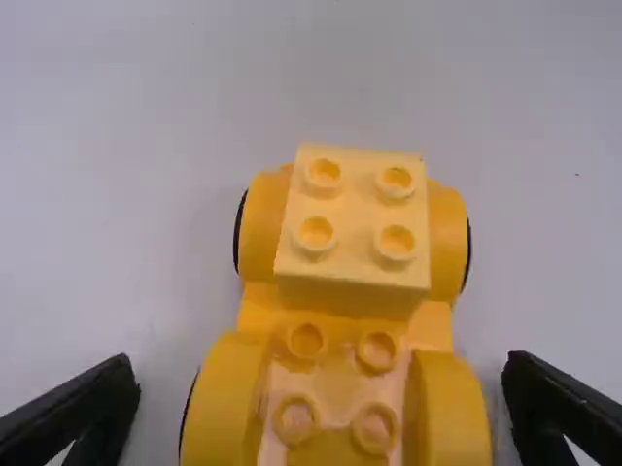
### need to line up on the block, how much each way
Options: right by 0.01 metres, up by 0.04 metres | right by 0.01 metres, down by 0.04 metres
right by 0.01 metres, up by 0.04 metres

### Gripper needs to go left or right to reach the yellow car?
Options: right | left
left

